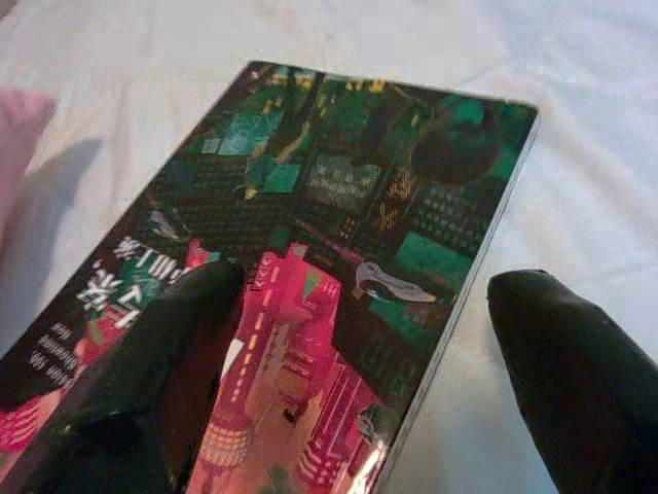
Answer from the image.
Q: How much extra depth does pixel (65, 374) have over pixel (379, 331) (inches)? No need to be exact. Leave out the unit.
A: 1
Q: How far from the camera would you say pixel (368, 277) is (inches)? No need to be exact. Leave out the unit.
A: 6
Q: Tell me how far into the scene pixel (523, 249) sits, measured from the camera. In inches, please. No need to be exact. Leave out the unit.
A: 6
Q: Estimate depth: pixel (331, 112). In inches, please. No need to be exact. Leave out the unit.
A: 8
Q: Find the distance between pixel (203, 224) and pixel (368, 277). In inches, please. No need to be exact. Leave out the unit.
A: 3
